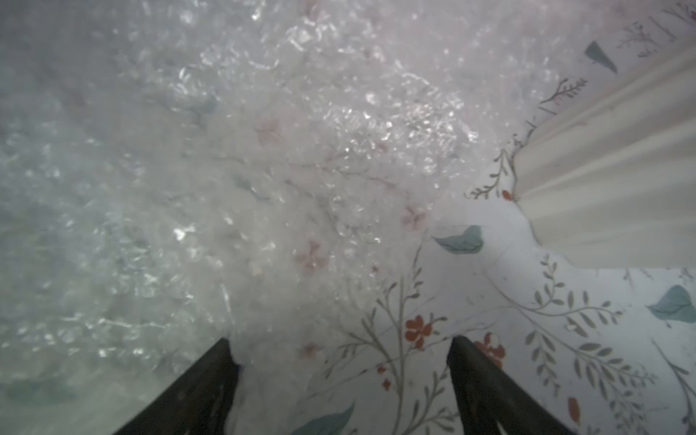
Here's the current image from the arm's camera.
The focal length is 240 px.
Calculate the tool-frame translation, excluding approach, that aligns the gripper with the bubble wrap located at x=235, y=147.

5.5 cm left, then 6.2 cm up

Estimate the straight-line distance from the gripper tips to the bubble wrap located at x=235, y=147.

10.1 cm

